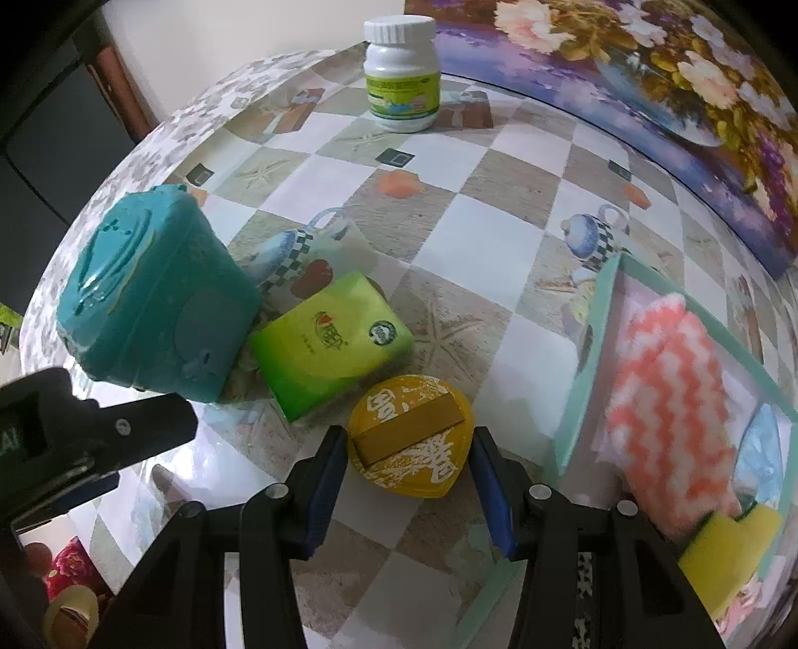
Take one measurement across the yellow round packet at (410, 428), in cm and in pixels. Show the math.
Real size ≈ 4.8 cm
Opposite edges: (394, 491), (424, 375)
Apparent size = √((424 - 394)² + (491 - 375)²) = 120 px
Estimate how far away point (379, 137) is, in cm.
21.0
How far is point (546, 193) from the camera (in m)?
0.184
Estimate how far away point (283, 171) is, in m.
0.200
